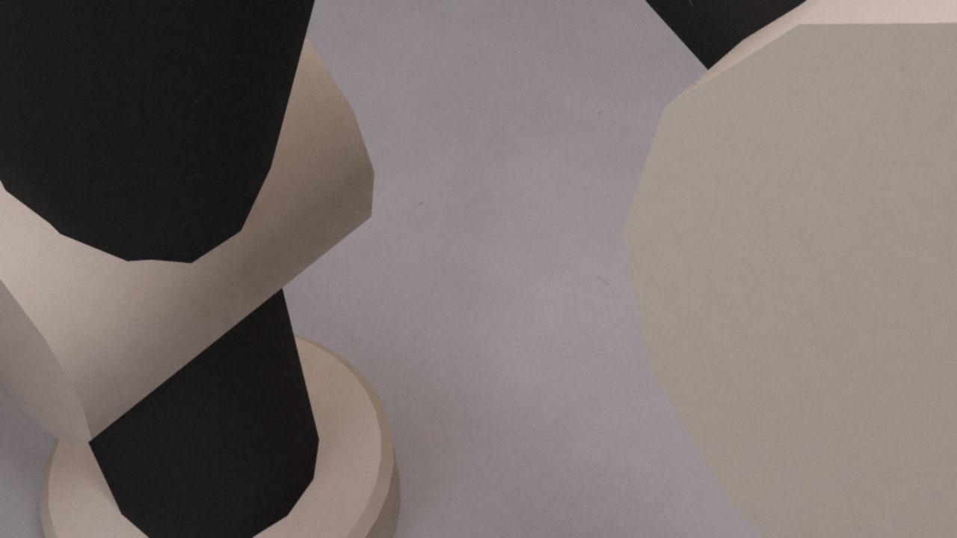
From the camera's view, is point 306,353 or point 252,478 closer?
point 252,478

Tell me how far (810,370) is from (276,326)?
0.945 feet

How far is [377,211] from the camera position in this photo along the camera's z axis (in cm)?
60.9

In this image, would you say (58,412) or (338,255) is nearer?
(58,412)

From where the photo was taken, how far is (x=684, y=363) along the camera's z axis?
0.16 m

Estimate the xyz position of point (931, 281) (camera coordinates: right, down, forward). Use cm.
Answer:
(4.1, 0.1, 12.3)

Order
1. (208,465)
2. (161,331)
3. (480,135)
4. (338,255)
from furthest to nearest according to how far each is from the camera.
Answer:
(480,135)
(338,255)
(208,465)
(161,331)

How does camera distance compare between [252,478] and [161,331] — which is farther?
[252,478]

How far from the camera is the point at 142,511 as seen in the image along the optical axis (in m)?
0.45

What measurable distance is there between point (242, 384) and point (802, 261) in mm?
295

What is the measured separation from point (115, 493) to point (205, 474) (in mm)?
47

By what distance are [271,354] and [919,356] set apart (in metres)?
0.31

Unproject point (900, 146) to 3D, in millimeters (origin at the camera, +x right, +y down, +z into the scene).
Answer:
(36, -10, 116)

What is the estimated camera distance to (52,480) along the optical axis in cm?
48.0

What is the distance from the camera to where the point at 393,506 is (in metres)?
0.49

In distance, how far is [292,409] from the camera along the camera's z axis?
0.44 m

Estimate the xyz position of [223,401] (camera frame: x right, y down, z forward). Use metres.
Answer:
(-0.076, 0.040, 0.407)

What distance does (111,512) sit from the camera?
0.47 meters

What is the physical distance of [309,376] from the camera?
50.5 centimetres

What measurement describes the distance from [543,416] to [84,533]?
175 mm

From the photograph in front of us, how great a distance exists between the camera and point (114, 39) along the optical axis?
25.2 centimetres

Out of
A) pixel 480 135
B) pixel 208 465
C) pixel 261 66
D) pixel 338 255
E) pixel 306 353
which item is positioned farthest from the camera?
pixel 480 135

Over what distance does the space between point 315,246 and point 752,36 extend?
0.26 meters
